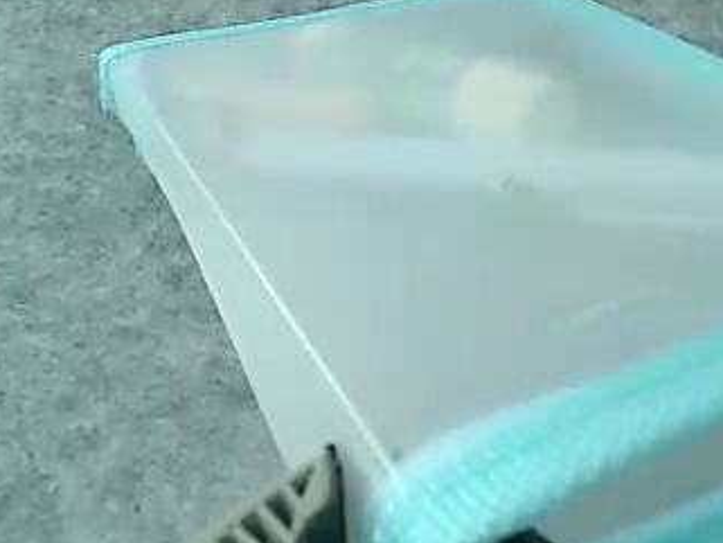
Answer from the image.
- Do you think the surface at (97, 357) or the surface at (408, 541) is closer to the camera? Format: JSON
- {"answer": "surface at (408, 541)"}
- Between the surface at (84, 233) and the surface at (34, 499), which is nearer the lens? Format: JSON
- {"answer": "surface at (34, 499)"}
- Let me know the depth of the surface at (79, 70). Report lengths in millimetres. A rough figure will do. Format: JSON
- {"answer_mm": 365}
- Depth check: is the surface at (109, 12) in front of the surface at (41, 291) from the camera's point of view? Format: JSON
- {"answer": false}
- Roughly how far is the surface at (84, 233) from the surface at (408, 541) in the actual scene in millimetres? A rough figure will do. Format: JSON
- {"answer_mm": 239}
